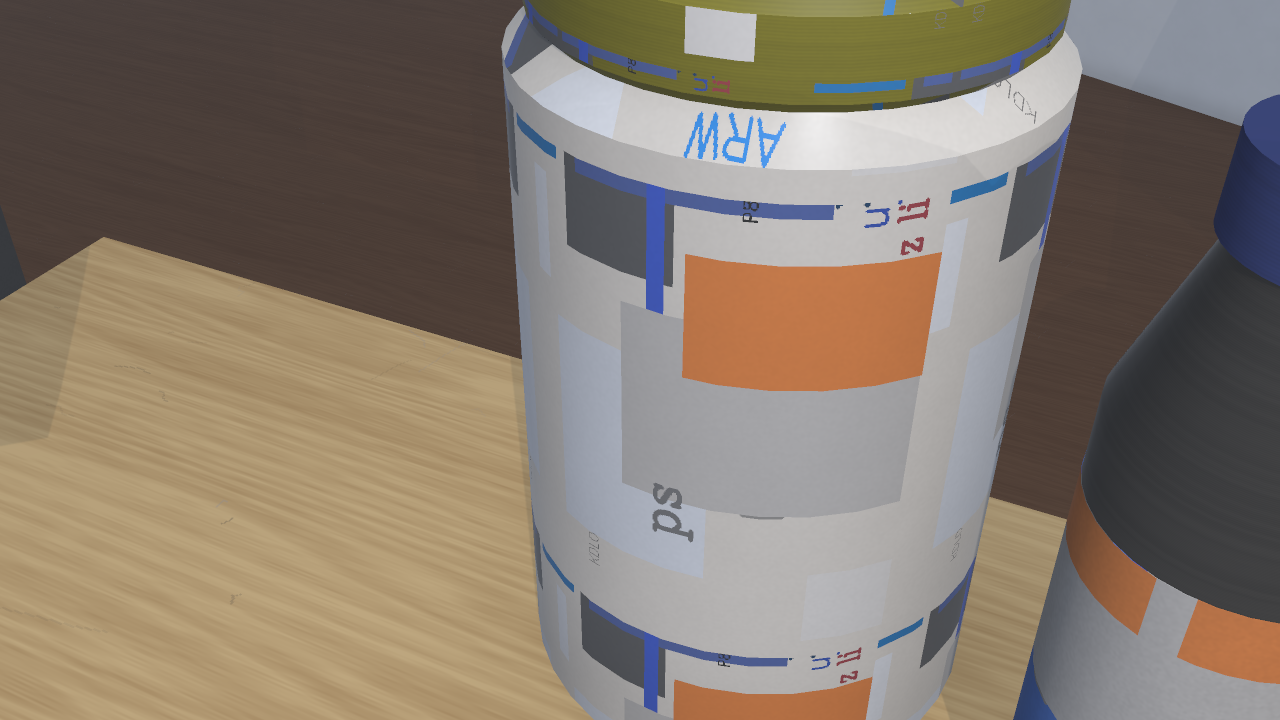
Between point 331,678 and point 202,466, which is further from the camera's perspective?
point 202,466

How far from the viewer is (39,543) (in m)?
0.282

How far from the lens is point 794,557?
19.4 centimetres

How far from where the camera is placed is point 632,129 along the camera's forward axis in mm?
161

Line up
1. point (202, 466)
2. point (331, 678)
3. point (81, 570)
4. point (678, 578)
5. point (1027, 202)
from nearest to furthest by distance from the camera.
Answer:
point (1027, 202)
point (678, 578)
point (331, 678)
point (81, 570)
point (202, 466)

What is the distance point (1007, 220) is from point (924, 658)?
0.088 metres

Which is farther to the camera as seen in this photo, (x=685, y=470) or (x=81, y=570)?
(x=81, y=570)

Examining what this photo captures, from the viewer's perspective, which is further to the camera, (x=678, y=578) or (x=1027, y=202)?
(x=678, y=578)

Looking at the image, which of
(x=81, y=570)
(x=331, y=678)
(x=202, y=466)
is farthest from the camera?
(x=202, y=466)

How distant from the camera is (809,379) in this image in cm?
17.4

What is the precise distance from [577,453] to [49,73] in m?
2.720

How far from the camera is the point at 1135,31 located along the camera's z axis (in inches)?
96.81

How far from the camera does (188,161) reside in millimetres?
2261

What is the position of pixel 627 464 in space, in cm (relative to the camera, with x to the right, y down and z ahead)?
(-0.2, 1.6, 19.2)

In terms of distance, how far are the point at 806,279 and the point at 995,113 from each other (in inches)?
1.25

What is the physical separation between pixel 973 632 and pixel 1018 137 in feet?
0.430

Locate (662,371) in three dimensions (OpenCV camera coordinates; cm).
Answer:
(0.3, 0.2, 17.8)

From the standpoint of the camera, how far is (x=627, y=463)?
19.2 centimetres

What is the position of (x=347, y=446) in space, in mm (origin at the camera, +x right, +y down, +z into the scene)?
(-71, 21, 309)

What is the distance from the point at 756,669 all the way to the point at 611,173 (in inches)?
3.54

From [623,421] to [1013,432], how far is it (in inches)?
60.59

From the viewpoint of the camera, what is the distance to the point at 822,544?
0.632ft

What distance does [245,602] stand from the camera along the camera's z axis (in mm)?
268
